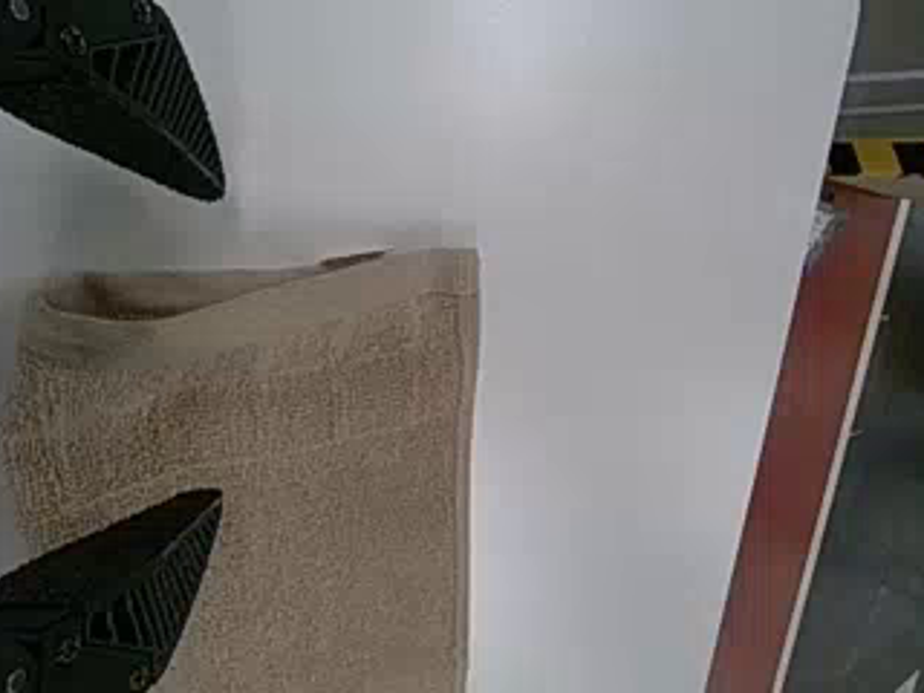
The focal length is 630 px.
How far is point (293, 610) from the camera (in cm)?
24.8
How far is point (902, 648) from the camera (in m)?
3.989
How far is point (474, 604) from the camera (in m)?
0.315
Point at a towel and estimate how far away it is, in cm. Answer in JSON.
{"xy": [272, 385], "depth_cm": 22.0}
